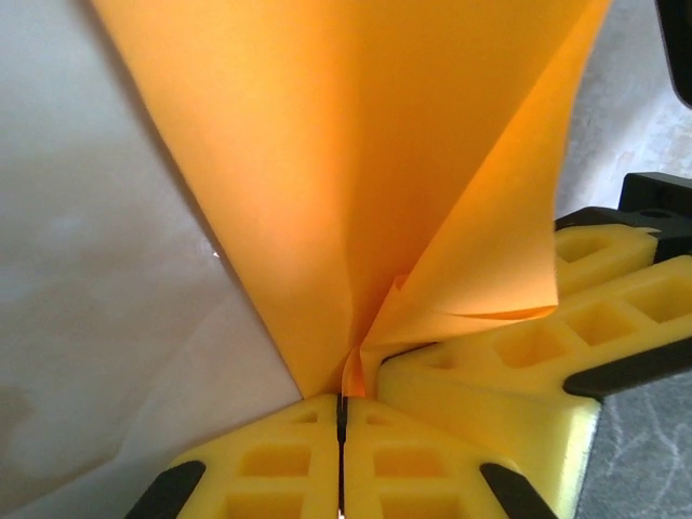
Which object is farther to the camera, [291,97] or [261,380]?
[261,380]

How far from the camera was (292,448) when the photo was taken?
0.07 meters

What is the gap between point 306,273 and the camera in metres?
0.07

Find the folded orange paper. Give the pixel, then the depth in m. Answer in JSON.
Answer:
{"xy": [357, 162], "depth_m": 0.067}

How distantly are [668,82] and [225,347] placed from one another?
20.1 cm

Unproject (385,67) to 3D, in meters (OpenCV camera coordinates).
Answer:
(0.007, -0.029, 0.063)

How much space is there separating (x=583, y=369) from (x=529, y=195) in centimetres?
2.8

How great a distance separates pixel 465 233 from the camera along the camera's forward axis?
0.217ft

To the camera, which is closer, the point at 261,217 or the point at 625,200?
the point at 261,217

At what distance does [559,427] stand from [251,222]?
53 mm

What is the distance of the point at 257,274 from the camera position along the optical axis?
0.07 m

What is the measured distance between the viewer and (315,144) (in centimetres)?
6.1

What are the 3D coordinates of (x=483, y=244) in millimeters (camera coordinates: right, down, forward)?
(23, -3, 66)

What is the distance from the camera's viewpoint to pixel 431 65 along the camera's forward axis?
6.4 centimetres

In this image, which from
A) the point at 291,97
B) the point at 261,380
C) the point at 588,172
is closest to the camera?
the point at 291,97

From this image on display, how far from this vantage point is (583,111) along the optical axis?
127mm

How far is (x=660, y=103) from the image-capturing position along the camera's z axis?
17.3 centimetres

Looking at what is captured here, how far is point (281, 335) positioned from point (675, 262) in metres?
0.07
